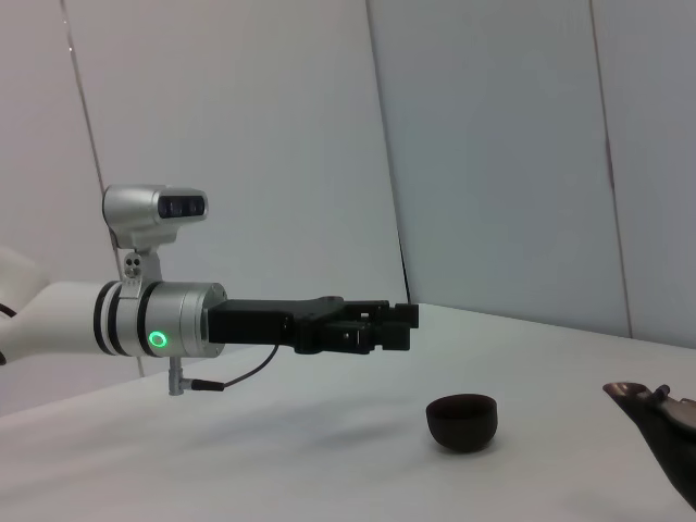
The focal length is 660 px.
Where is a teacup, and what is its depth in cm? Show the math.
Location: (461, 422)
Edges: (427, 423), (497, 423)
Apparent span = 497 - 427 = 70 px
Real span ≈ 5.0 cm
Distance = focal length × real span / apparent span = 660 × 5.0 / 70 = 47.1 cm
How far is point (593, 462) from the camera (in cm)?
43.4
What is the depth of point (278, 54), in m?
0.902
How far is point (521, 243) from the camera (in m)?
0.796
